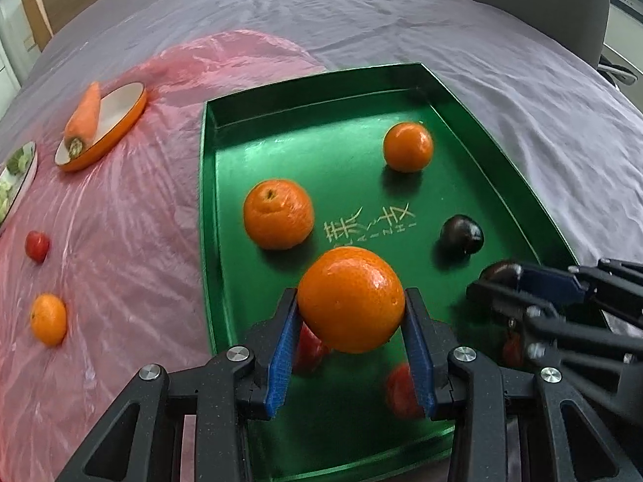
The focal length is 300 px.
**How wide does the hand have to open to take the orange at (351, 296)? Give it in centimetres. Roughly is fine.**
4

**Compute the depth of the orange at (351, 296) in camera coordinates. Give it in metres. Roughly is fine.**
0.10

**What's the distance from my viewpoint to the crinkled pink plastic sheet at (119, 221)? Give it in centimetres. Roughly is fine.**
21

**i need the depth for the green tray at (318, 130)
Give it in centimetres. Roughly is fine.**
26

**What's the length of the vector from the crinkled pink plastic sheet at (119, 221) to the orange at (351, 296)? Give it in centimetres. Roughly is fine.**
23

